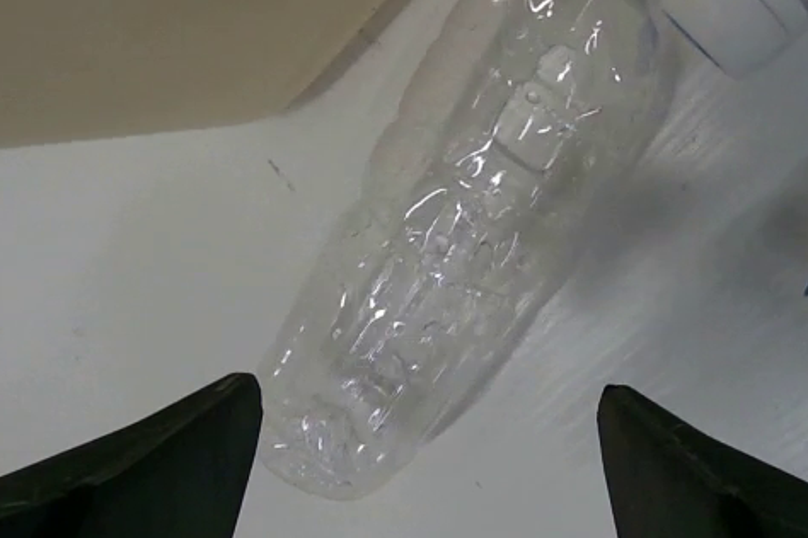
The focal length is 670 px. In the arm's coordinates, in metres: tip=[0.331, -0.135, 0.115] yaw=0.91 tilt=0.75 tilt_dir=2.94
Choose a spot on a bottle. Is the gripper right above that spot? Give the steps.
Bottle: pixel (539, 92)
Where the gripper would land: (544, 309)
Error right in the image ≈ 0.007 m
Error up in the image ≈ 0.070 m
Image right, in the arm's axes = (cos(yaw), sin(yaw)) = (cos(0.91), sin(0.91)) = (0.614, 0.790)
Image up, in the arm's axes = (-sin(yaw), cos(yaw)) = (-0.790, 0.614)
Move = error right * image right + error up * image up = 0.007 * (0.614, 0.790) + 0.070 * (-0.790, 0.614) = (-0.051, 0.049) m
Target = tip + move = (0.331, -0.135) + (-0.051, 0.049) = (0.280, -0.086) m
Distance to move = sqrt((-0.051)^2 + 0.049^2) = 0.071 m
Lined up (within 0.02 m)? 0.071 >= 0.02, so no
